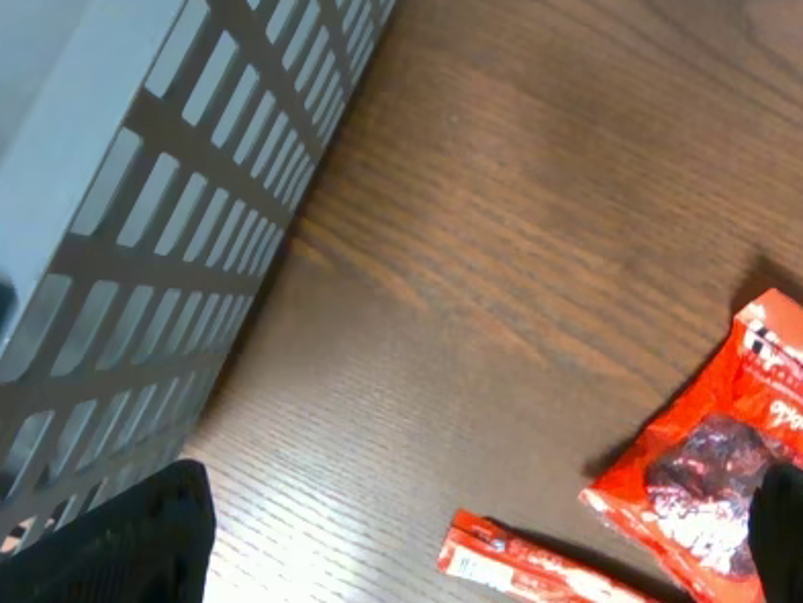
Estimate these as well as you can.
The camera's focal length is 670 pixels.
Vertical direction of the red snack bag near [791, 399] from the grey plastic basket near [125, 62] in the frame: down
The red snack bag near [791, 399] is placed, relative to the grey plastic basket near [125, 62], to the right in this shot.
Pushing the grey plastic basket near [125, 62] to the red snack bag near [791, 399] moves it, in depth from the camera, farther
